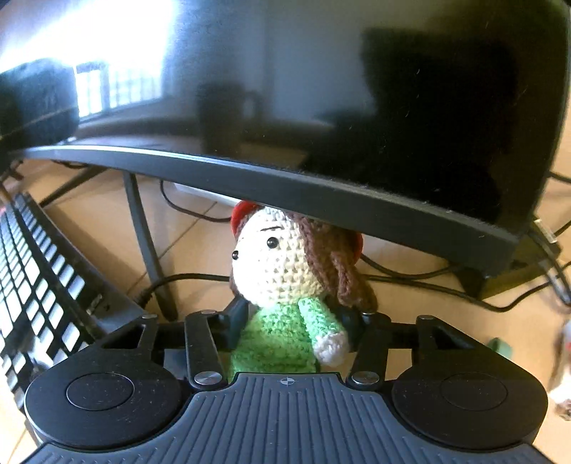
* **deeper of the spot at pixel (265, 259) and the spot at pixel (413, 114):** the spot at pixel (265, 259)
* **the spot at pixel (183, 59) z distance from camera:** 0.086 metres
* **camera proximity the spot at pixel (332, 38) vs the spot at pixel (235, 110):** the spot at pixel (332, 38)
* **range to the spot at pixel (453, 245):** 0.076 metres
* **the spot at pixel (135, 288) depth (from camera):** 0.180 metres
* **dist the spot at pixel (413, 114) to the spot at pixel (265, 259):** 0.081 metres
